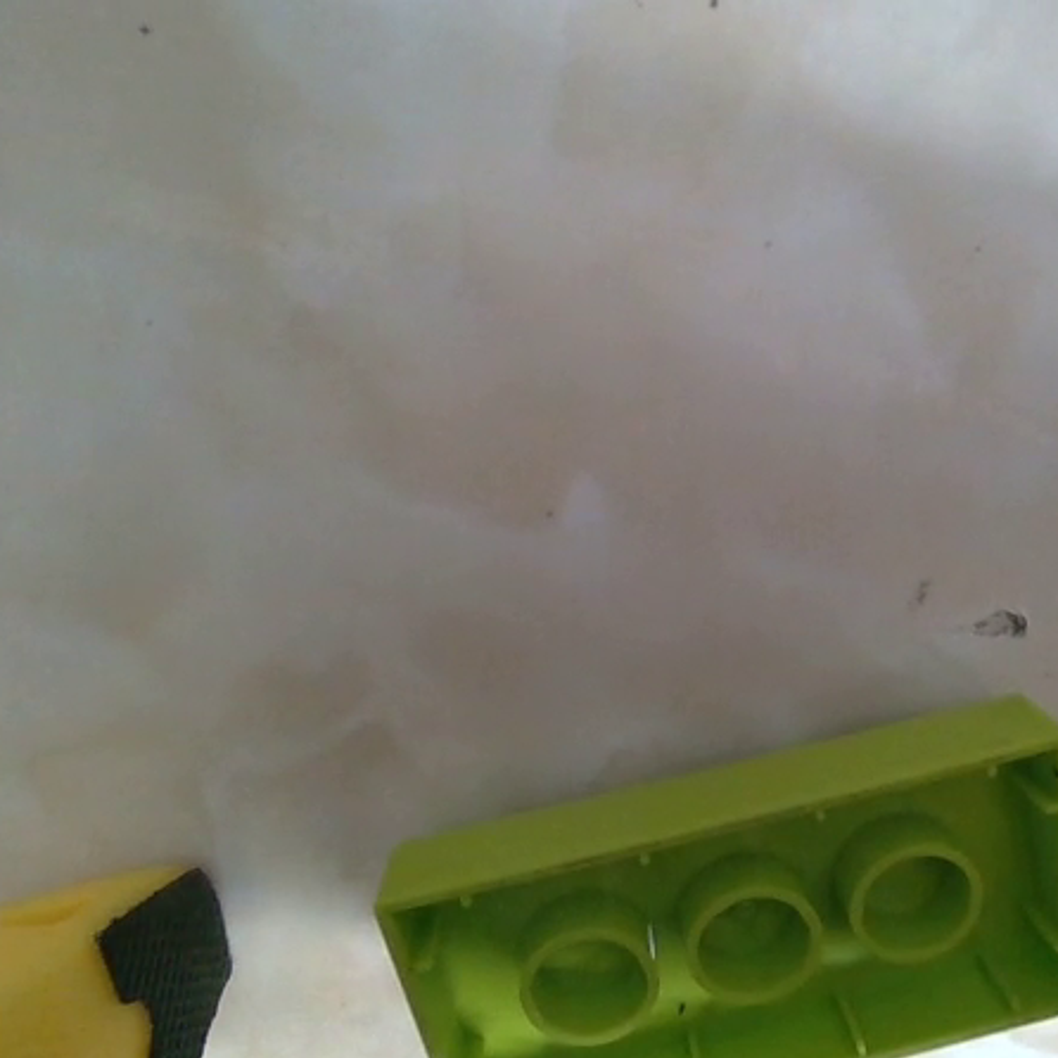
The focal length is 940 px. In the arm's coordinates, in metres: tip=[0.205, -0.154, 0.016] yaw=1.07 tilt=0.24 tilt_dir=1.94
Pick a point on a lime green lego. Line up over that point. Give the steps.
Lime green lego: pixel (746, 914)
Going straight down, the gripper lands at: (677, 917)
Offset right in the picture ≈ 0.007 m
Offset up in the picture ≈ 0.000 m
Picture right, in the arm's axes = (cos(yaw), sin(yaw)) = (cos(1.07), sin(1.07)) = (0.480, 0.877)
Picture up, in the arm's axes = (-sin(yaw), cos(yaw)) = (-0.877, 0.480)
Move = offset right × picture right + offset up × picture up = 0.007 × (0.480, 0.877) + 0.000 × (-0.877, 0.480) = (0.003, 0.006) m
Target = tip + move = (0.205, -0.154) + (0.003, 0.006) = (0.208, -0.148) m
Distance to move = √(0.003² + 0.006²) = 0.007 m
Lined up already (within 0.02 m)? 0.007 < 0.02, so yes
